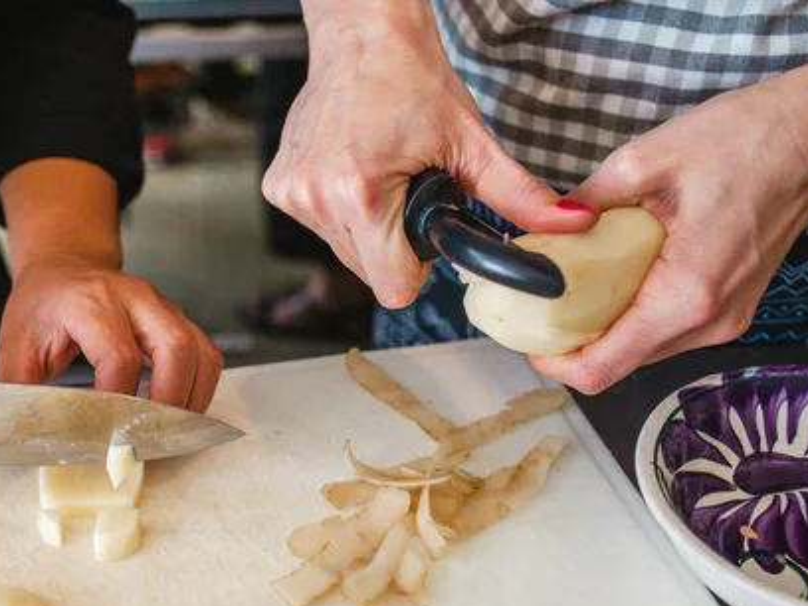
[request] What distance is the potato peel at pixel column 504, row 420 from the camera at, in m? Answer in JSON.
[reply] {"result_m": 0.775}
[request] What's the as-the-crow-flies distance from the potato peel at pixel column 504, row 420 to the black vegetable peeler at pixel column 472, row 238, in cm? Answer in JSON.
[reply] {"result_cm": 16.4}
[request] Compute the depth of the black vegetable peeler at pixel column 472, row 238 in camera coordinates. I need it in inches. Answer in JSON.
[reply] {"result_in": 24.8}
